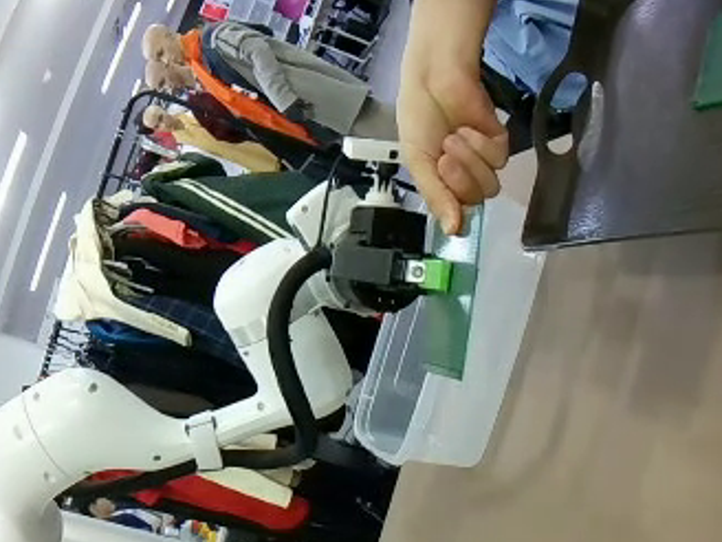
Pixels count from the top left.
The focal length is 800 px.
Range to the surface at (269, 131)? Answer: 138.1 inches.
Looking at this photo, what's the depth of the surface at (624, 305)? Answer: 27.3 inches.
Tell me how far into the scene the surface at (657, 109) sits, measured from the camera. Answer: 23.9 inches.
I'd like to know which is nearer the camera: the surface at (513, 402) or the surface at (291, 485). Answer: The surface at (513, 402).
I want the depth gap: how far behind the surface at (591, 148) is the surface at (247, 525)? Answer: 54.1 inches.
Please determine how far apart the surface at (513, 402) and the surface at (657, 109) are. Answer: 14.2 inches.
